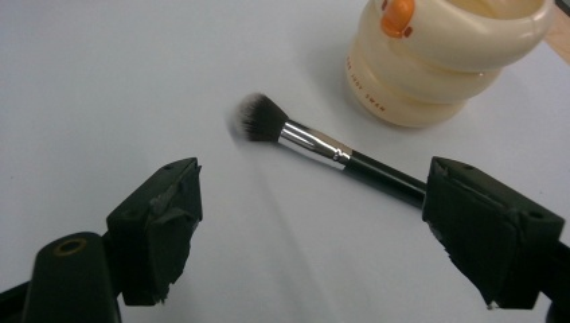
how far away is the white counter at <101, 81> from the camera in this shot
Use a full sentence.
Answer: Relative to the camera, the white counter at <101, 81> sits at a depth of 0.226 meters.
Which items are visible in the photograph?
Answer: The photograph shows a makeup brush, a cream-coloured cup and two gripper fingers above a pale surface.
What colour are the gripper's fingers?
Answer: The gripper's fingers are black.
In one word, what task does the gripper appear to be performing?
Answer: Grasping
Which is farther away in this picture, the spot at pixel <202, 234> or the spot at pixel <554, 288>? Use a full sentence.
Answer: Comparing the spot at pixel <554, 288> and the spot at pixel <202, 234>, the more distant object is the spot at pixel <202, 234>.
